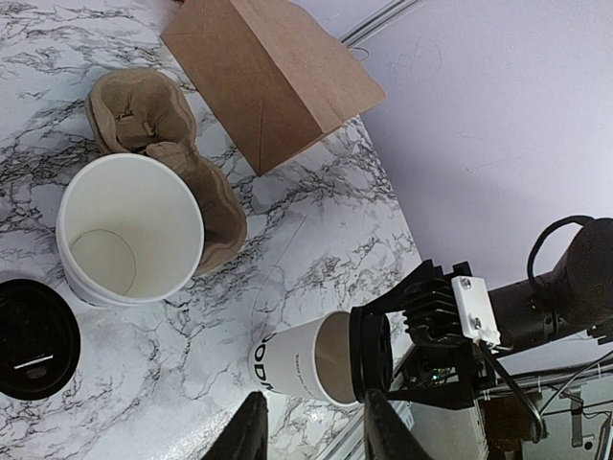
Input: Is the claim 'the cup at (x=130, y=229) is not on the left side of the photo' correct?
Output: No
Input: To hide the black lid at (x=39, y=328), which half of the photo should you cover, the left or right?
Output: Left
